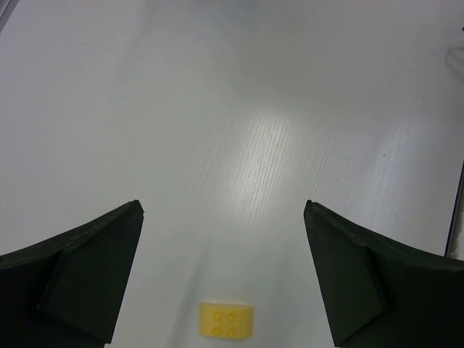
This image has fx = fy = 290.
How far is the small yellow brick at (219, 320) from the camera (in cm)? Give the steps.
Physical size ≈ 6.0 cm
Endpoints: (199, 319), (252, 322)
Size in the image = √((252 − 199)² + (322 − 319)²) = 53 px
Depth = focal length × physical size / size in the image = 290 × 6.0 / 53 = 32.8 cm
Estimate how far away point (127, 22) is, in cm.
43.0
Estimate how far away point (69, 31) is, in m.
0.434
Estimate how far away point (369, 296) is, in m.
0.080
